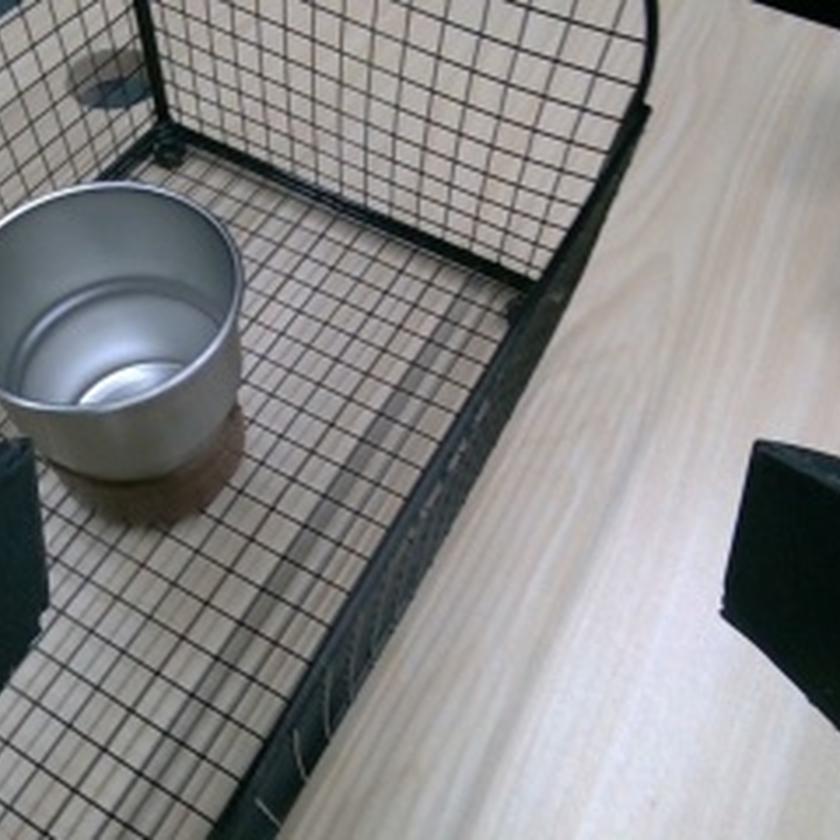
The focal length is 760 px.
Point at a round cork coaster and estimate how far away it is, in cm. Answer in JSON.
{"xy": [180, 495], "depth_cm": 24.6}
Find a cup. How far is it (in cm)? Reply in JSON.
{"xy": [103, 323], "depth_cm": 25.7}
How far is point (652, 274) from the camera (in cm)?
32.9
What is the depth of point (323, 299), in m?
0.316
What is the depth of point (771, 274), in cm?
33.0
